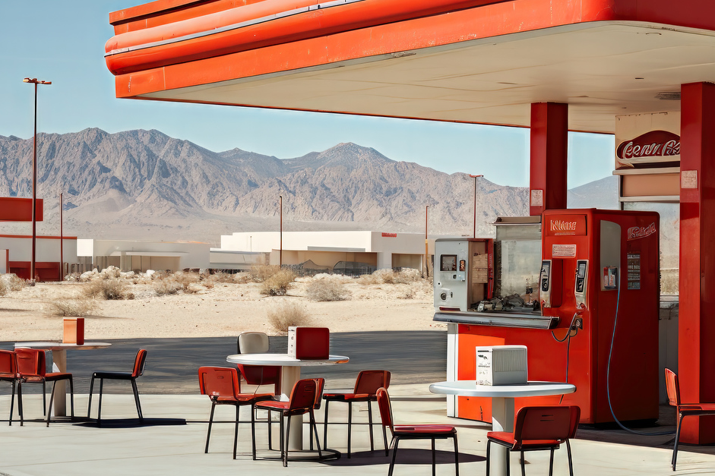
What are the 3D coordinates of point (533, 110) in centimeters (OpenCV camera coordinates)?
(212, -154, 1436)

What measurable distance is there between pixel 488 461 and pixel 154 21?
6.97m

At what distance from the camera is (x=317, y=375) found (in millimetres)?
20247

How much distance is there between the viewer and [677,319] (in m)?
14.3

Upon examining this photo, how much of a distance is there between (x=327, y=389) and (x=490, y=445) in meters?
8.12

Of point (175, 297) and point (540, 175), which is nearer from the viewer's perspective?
point (540, 175)

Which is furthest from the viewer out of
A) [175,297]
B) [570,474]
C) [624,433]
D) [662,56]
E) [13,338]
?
[175,297]

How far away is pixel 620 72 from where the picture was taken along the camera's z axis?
11.5 meters

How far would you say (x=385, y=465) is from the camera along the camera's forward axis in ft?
35.0

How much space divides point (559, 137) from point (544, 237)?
1775mm

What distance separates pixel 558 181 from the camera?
14.3 m

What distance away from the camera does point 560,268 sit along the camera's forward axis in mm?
12684

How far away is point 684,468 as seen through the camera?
1023cm

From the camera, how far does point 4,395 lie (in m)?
16.8

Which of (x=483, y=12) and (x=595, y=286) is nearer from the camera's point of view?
(x=483, y=12)

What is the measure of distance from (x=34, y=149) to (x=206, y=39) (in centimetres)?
5201

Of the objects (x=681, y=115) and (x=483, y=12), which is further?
(x=681, y=115)

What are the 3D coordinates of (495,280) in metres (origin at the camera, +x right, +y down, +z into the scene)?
(1.63, 0.50, 14.04)

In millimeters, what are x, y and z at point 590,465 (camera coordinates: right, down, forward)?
(2044, 2001, 10387)

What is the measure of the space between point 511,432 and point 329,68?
4210 mm

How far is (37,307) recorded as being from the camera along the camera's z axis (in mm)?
46589

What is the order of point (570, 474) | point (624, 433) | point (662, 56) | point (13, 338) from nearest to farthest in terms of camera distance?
1. point (570, 474)
2. point (662, 56)
3. point (624, 433)
4. point (13, 338)

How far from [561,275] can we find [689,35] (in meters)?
4.04
